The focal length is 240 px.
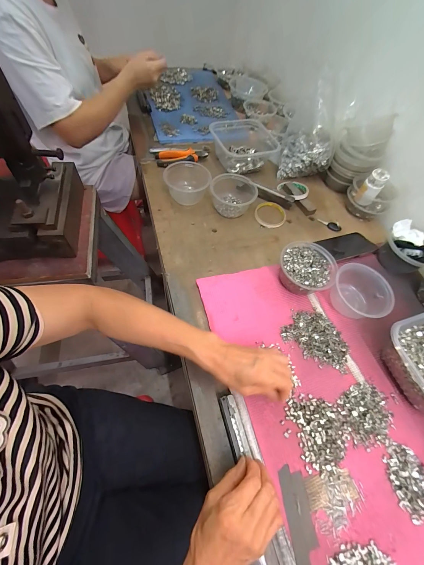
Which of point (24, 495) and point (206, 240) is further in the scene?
point (206, 240)

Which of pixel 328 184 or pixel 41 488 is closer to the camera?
pixel 41 488

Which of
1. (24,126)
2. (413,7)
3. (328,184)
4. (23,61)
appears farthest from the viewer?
(413,7)

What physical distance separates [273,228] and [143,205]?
113.1cm

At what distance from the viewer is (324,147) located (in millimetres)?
670

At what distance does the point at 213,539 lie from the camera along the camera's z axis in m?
0.26

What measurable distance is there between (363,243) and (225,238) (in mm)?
422

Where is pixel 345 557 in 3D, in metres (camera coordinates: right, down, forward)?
(0.170, 0.351, 0.305)

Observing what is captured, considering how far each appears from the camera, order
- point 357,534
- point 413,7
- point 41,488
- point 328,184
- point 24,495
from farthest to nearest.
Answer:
1. point 413,7
2. point 328,184
3. point 357,534
4. point 41,488
5. point 24,495

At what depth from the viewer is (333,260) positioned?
0.50 m

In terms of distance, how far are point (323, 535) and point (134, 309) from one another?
39.7 centimetres

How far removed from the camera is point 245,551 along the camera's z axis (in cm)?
25.1

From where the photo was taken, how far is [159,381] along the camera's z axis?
1053 mm

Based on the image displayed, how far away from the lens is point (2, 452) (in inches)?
9.08

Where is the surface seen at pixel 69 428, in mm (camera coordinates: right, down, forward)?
(-251, 257, 419)

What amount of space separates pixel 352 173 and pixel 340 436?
0.65 m

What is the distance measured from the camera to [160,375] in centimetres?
105.6

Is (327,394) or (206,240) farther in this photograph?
(206,240)

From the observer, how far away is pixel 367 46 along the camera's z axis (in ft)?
3.19

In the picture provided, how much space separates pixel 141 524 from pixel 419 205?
89.2 cm

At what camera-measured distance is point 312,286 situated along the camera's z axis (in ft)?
1.49

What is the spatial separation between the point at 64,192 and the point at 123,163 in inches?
16.54

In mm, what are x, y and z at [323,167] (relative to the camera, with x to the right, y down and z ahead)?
(319, -330, 685)
